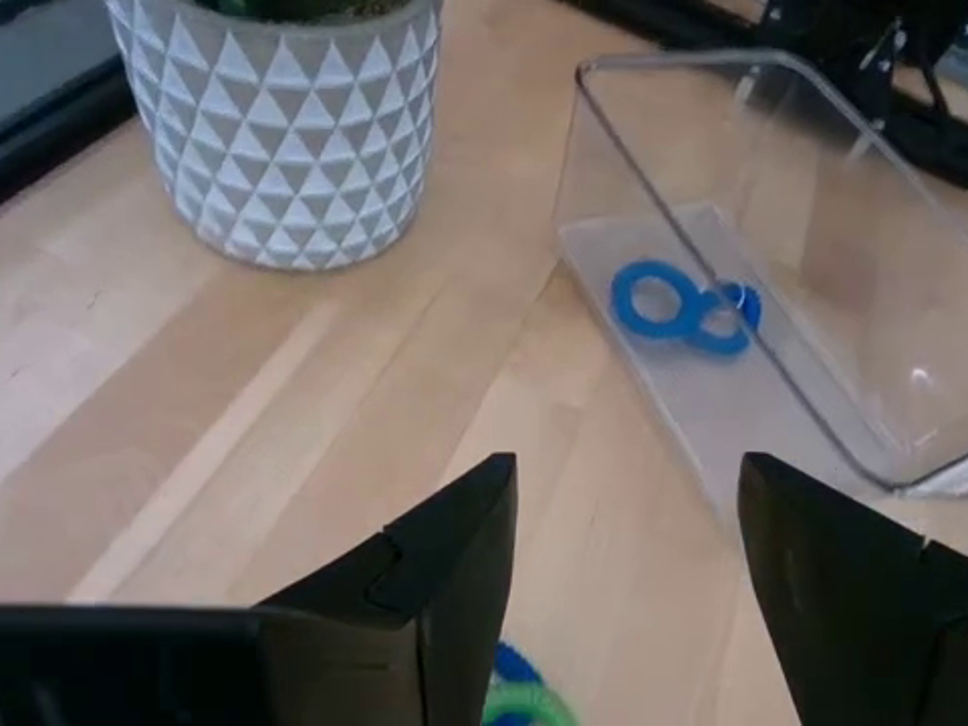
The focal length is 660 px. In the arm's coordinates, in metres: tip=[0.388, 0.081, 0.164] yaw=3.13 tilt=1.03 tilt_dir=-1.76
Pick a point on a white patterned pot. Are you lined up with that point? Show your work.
White patterned pot: at (285, 122)
Where the gripper would land if it went straight down: (454, 692)
Offset right in the image ≈ -0.097 m
Offset up in the image ≈ 0.175 m
Image right, in the arm's axes = (cos(yaw), sin(yaw)) = (cos(3.13), sin(3.13)) = (-1.000, 0.012)
Image up, in the arm's axes = (-sin(yaw), cos(yaw)) = (-0.012, -1.000)
Move = offset right × image right + offset up × image up = -0.097 × (-1.000, 0.012) + 0.175 × (-0.012, -1.000) = (0.095, -0.176) m
Target = tip + move = (0.388, 0.081) + (0.095, -0.176) = (0.483, -0.095) m
Distance to move = √(0.095² + (-0.176)²) = 0.200 m
Lined up (within 0.02 m)? 0.200 ≥ 0.02, so no
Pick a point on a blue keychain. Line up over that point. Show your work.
Blue keychain: at (680, 313)
Where the gripper would land if it went straight down: (454, 692)
Offset right in the image ≈ 0.103 m
Offset up in the image ≈ 0.191 m
Image right, in the arm's axes = (cos(yaw), sin(yaw)) = (cos(3.13), sin(3.13)) = (-1.000, 0.012)
Image up, in the arm's axes = (-sin(yaw), cos(yaw)) = (-0.012, -1.000)
Move = offset right × image right + offset up × image up = 0.103 × (-1.000, 0.012) + 0.191 × (-0.012, -1.000) = (-0.105, -0.190) m
Target = tip + move = (0.388, 0.081) + (-0.105, -0.190) = (0.283, -0.109) m
Distance to move = √((-0.105)² + (-0.190)²) = 0.217 m
Lined up to begin with (within 0.02 m)? 0.217 ≥ 0.02, so no
